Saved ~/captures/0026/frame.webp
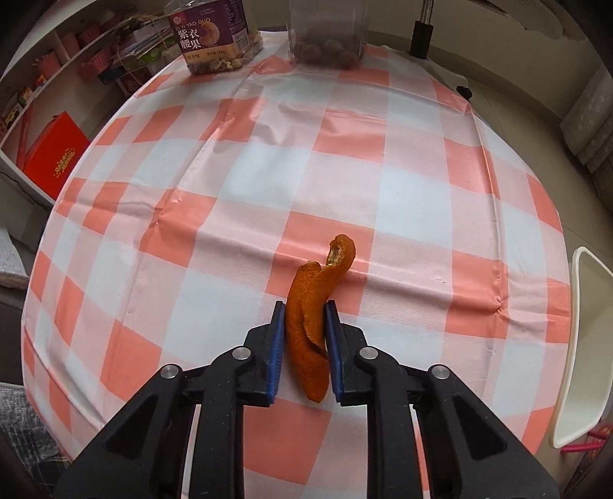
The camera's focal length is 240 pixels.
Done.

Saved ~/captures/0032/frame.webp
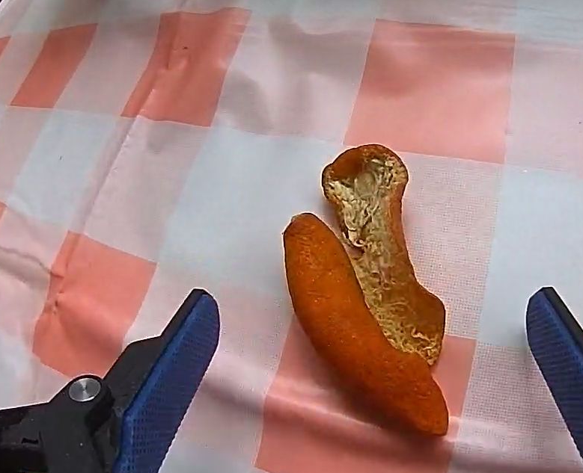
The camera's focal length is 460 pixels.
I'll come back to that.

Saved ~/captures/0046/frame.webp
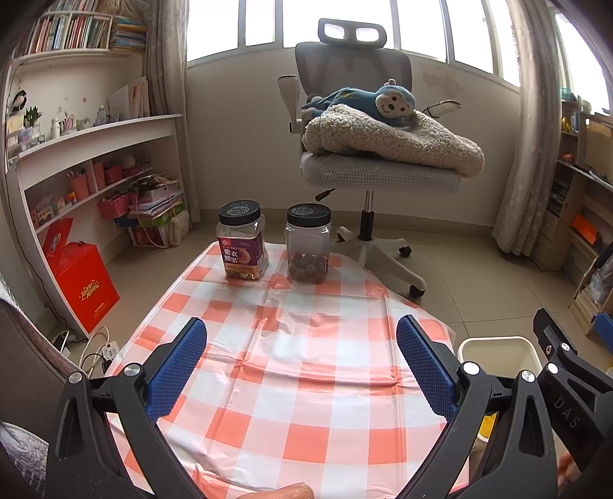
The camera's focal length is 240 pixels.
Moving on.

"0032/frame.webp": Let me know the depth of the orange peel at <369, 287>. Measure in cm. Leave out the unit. 12.4
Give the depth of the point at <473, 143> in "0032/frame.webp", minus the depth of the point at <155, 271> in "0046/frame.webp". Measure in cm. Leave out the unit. -90.9
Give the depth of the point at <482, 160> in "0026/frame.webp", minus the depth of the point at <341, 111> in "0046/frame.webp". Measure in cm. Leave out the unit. -37.8
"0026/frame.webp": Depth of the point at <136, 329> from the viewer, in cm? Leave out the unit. 12.8
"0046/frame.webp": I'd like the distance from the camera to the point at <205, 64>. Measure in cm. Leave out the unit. 99.1
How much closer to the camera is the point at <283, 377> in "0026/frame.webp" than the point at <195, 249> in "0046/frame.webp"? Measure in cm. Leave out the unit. 110.5
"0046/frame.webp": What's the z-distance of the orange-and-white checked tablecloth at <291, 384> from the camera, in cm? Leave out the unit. 32.7
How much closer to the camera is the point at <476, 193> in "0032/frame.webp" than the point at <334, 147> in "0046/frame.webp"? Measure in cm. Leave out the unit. 41.2
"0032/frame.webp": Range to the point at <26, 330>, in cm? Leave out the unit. 17.8
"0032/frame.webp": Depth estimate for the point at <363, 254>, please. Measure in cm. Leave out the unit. 12.9
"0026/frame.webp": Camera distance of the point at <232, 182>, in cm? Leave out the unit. 16.4
